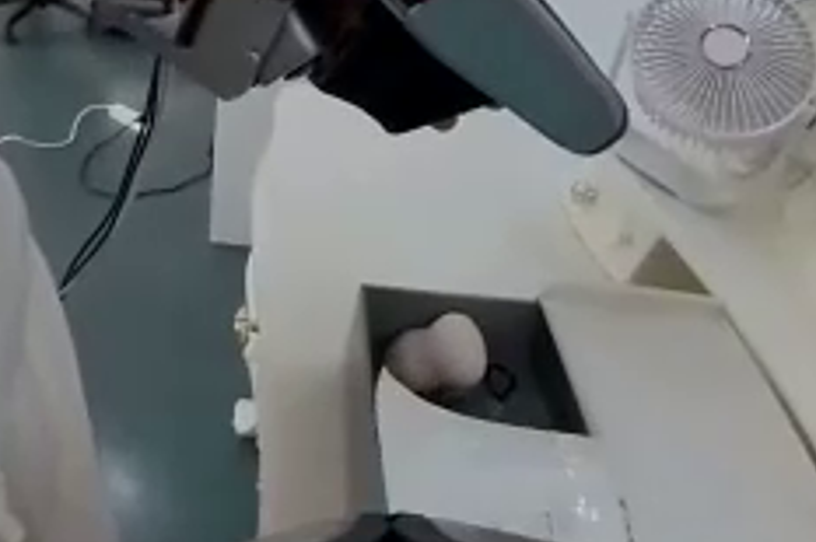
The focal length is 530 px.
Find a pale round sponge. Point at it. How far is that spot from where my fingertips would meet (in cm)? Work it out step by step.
Where the fingertips would meet: pixel (359, 505), depth ≈ 10.7 cm
Pale round sponge: pixel (436, 354), depth ≈ 28.0 cm
Forward = object depth - fingertip depth = 28.0 - 10.7 = 17.3 cm
Right of the fingertips ≈ 3.0 cm
Down from the fingertips ≈ -0.1 cm
Distance = √(forward² + right² + down²) = √(17.3² + 3.0² + (-0.1)²) = 17.6 cm
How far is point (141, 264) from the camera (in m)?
1.35
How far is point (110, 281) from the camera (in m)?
1.28
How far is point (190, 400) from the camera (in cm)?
110.6
